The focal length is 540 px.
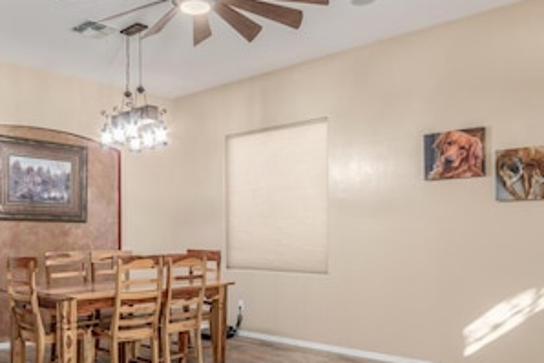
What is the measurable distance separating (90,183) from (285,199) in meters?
2.38

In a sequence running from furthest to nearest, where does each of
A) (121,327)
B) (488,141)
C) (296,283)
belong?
(296,283)
(488,141)
(121,327)

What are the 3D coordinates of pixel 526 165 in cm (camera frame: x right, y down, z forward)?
(200, -10, 467)

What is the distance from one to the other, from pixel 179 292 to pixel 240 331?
1959mm

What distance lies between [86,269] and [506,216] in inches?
151

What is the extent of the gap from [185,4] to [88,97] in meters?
3.64

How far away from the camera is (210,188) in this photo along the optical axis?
273 inches

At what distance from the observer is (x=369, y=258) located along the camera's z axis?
5454 mm

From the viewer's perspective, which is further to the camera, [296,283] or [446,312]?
[296,283]

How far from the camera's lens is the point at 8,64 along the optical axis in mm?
5708

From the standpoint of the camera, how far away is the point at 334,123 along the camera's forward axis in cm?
589

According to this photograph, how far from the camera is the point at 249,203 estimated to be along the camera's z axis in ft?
21.7

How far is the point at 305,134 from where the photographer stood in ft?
20.4

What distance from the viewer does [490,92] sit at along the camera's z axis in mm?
4947

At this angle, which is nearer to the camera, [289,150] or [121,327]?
[121,327]

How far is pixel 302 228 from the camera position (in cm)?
610

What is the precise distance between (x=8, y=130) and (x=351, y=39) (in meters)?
3.68

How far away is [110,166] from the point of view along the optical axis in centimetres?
672

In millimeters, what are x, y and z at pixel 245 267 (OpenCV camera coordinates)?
(-344, 1065, 6556)

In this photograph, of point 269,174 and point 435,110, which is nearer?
point 435,110

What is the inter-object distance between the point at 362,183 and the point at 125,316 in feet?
8.84

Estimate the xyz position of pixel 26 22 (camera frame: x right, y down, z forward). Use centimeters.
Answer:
(-214, -136, 468)

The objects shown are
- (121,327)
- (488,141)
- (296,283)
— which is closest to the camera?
(121,327)
